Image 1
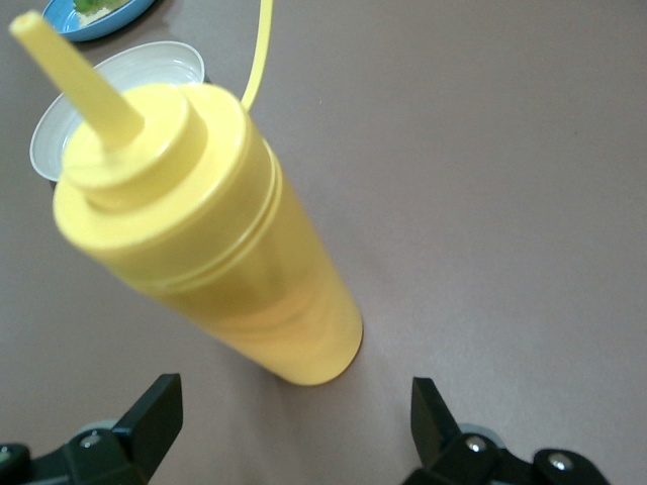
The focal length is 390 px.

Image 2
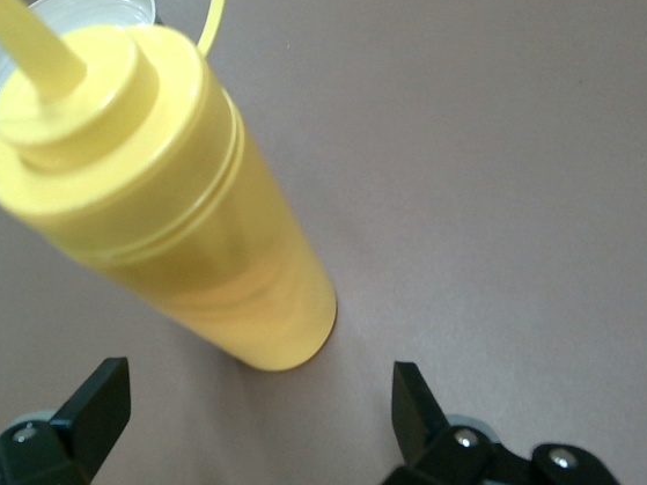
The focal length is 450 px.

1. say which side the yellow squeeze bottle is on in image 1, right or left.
Left
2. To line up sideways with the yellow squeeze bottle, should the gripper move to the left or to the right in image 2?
Left
